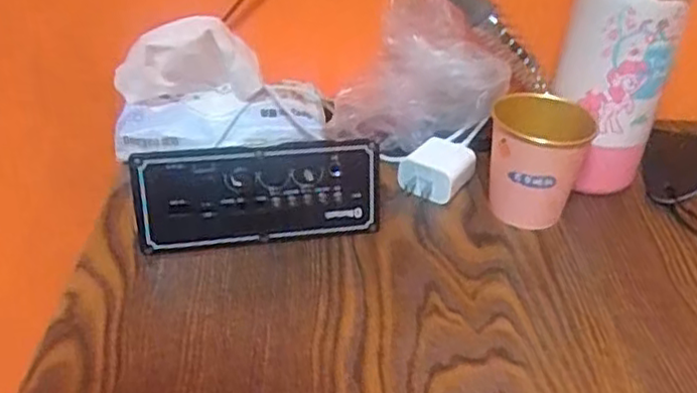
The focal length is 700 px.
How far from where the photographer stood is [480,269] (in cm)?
43.1

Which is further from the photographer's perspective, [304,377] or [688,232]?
[688,232]

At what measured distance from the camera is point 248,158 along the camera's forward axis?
422 millimetres

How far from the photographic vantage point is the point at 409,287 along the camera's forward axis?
0.414 metres

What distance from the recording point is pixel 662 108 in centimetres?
57.1

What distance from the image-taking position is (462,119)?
50.5cm

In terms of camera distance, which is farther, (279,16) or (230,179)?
(279,16)

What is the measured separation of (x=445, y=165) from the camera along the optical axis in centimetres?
50.3

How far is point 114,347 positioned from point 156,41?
0.660ft

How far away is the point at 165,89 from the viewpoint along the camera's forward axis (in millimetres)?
506

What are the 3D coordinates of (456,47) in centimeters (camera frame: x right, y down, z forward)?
(7.9, -10.8, 50.7)

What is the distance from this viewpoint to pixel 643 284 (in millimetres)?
426

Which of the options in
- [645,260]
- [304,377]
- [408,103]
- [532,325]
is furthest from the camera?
[408,103]

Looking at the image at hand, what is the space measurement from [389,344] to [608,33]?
22.9cm

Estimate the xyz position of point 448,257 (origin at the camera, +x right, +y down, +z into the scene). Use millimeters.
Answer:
(63, 38, 440)

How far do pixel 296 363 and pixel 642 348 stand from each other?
7.49 inches

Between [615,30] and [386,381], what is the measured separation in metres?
0.249

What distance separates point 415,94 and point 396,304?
0.538 feet

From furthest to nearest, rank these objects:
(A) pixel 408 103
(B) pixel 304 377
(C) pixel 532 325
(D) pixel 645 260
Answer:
1. (A) pixel 408 103
2. (D) pixel 645 260
3. (C) pixel 532 325
4. (B) pixel 304 377

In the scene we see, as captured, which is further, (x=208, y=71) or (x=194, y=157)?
(x=208, y=71)

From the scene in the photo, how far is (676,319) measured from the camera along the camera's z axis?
0.403 m

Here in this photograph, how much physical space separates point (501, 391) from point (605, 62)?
21.4cm

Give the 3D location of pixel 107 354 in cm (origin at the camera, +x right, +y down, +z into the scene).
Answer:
(-12.9, 8.5, 37.4)
